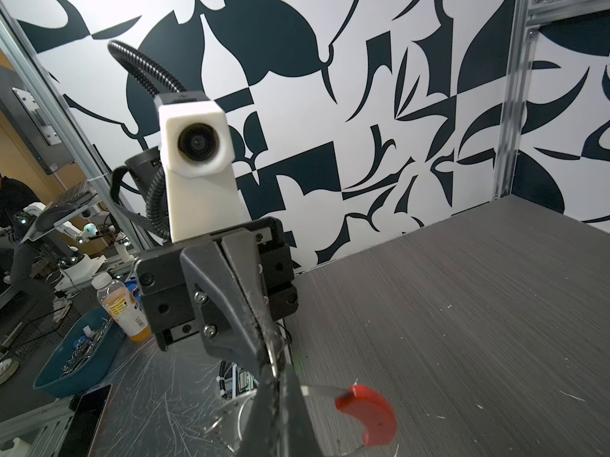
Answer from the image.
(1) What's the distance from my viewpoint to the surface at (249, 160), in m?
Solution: 0.633 m
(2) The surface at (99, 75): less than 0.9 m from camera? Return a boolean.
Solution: true
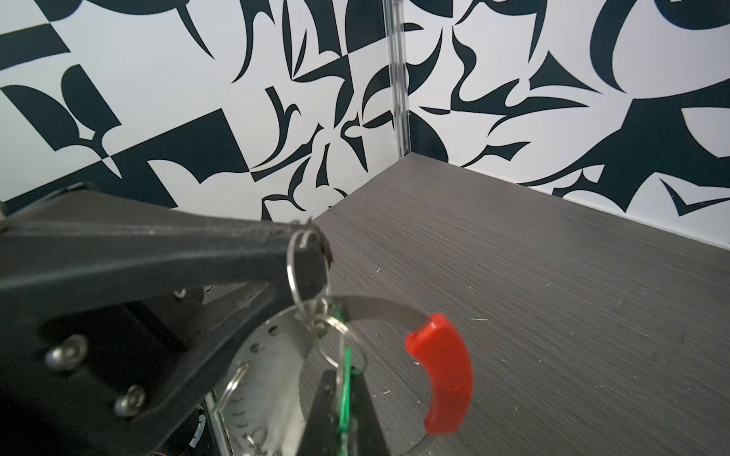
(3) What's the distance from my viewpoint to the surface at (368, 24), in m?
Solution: 0.671 m
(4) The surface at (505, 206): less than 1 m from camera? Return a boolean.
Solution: true
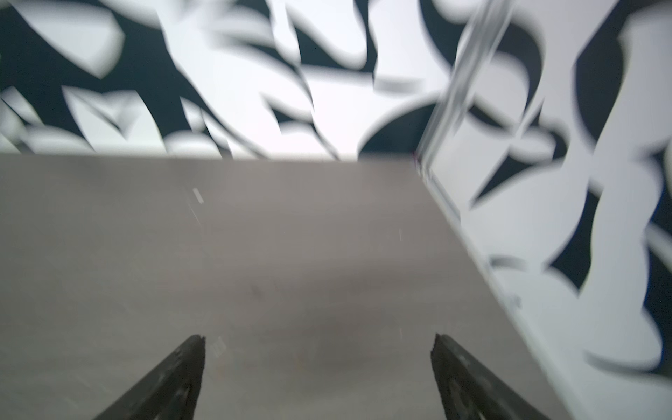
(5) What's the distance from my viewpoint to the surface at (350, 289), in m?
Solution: 0.283 m
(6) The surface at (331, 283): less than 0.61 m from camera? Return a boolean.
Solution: true
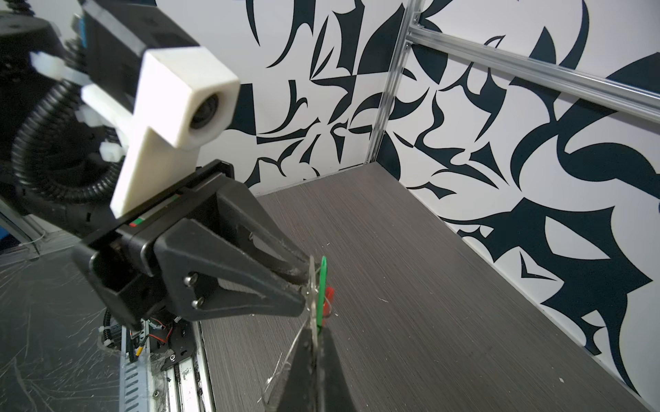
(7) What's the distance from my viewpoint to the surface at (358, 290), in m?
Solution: 0.544 m
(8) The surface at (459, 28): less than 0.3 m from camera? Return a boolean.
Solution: false
